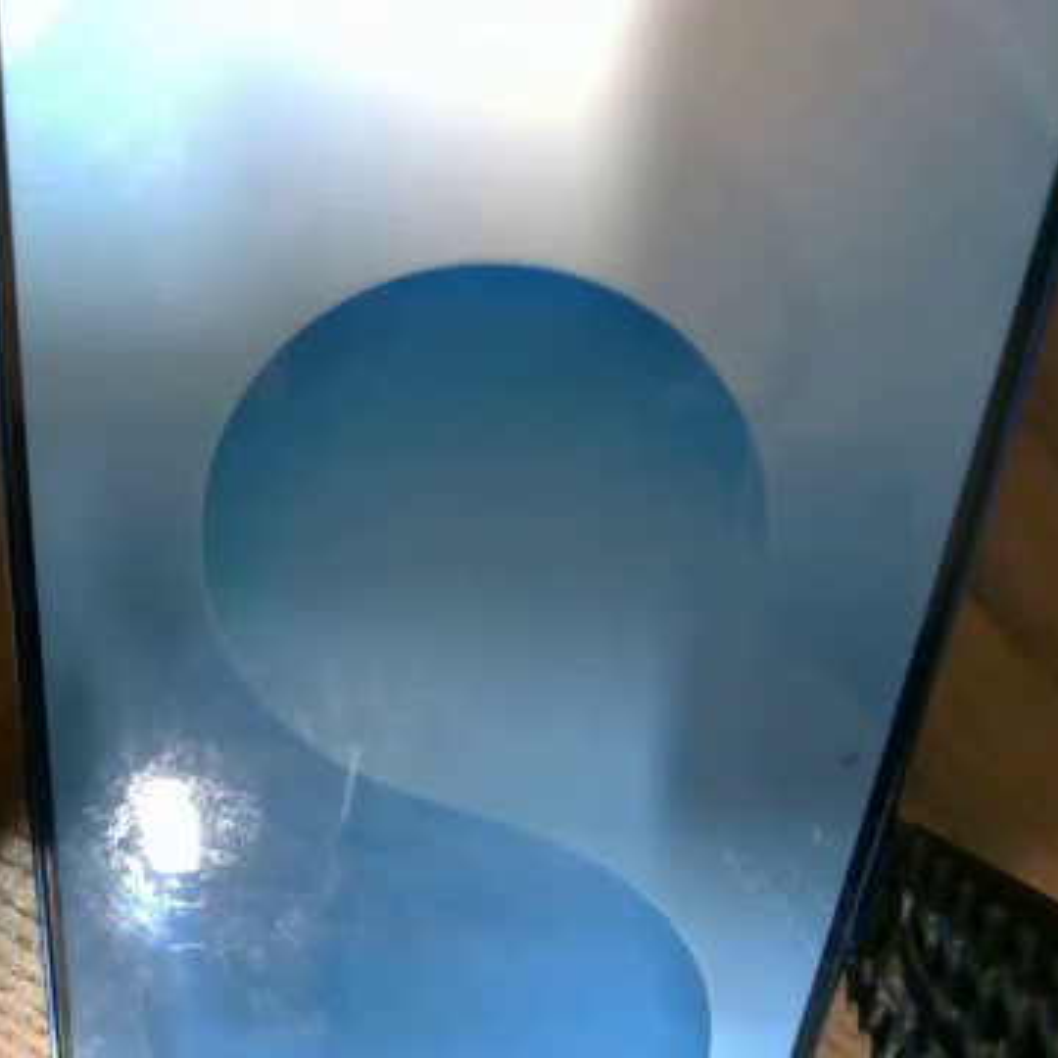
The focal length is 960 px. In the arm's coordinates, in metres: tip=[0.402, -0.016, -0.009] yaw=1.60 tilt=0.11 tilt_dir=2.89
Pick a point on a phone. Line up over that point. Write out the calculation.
Phone: pixel (521, 295)
Spot straight below the gripper: (385, 868)
Gap right in the image ≈ 0.010 m
Gap up in the image ≈ 0.056 m
Image right, in the arm's axes = (cos(yaw), sin(yaw)) = (cos(1.60), sin(1.60)) = (-0.029, 1.000)
Image up, in the arm's axes = (-sin(yaw), cos(yaw)) = (-1.000, -0.029)
Move = gap right × image right + gap up × image up = 0.010 × (-0.029, 1.000) + 0.056 × (-1.000, -0.029) = (-0.056, 0.008) m
Goal = tip + move = (0.402, -0.016) + (-0.056, 0.008) = (0.346, -0.008) m
Length of the move = √((-0.056)² + 0.008²) = 0.057 m
Already lined up (within 0.02 m)? 0.057 ≥ 0.02, so no
